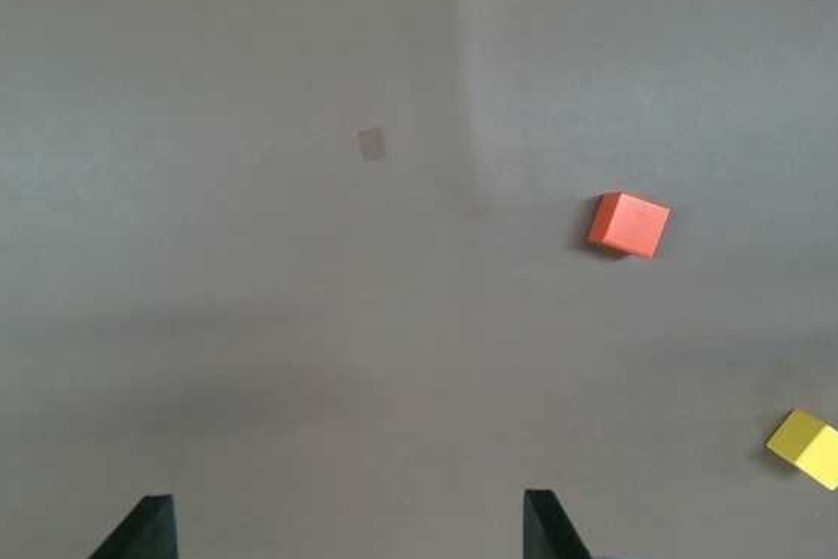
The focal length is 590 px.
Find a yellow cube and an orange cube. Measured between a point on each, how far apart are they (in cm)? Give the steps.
Yellow cube: pixel (805, 439), depth ≈ 57.4 cm
Orange cube: pixel (630, 224), depth ≈ 54.3 cm
Offset in the image plane ≈ 28.0 cm
Depth offset = 57.4 - 54.3 = 3.1 cm
Straight-line distance = sqrt(offset in the image plane^2 + depth offset^2) = sqrt(28.0^2 + 3.1^2) = 28.2 cm
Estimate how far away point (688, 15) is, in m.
0.562
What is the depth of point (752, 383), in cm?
60.6
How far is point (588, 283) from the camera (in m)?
0.595
